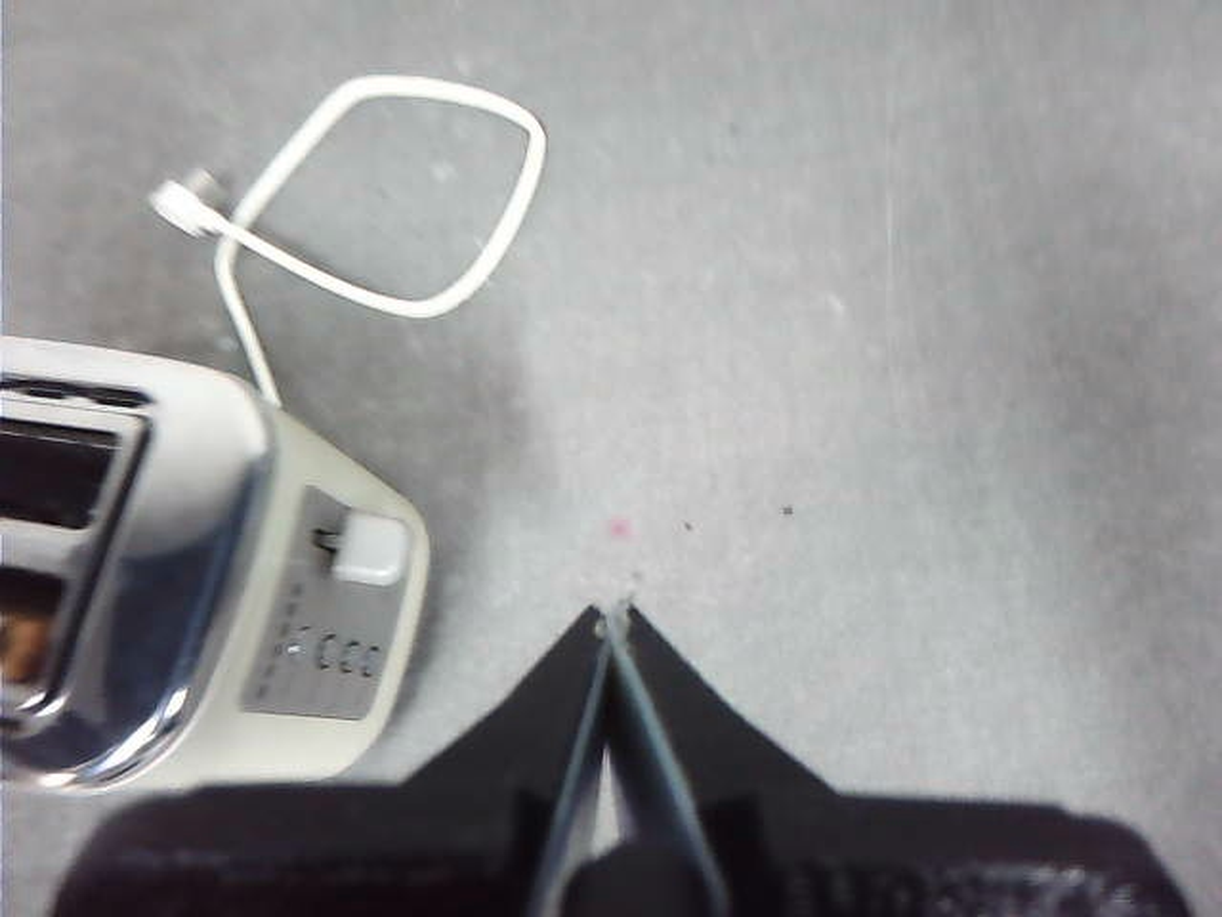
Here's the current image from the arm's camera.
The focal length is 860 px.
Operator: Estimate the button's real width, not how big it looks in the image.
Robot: 2.8 cm
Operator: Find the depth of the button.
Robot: 31.5 cm
